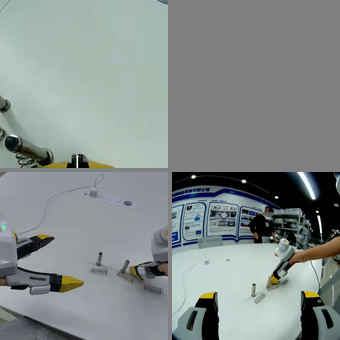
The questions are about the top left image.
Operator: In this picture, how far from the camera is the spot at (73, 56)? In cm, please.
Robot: 19.3 centimetres
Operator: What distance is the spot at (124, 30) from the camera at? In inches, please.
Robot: 8.5 inches
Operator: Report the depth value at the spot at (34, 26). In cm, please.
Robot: 25.4 centimetres
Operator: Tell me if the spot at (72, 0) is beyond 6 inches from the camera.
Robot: yes
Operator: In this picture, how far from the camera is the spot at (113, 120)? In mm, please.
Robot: 139 millimetres
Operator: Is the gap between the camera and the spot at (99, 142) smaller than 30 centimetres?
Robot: yes
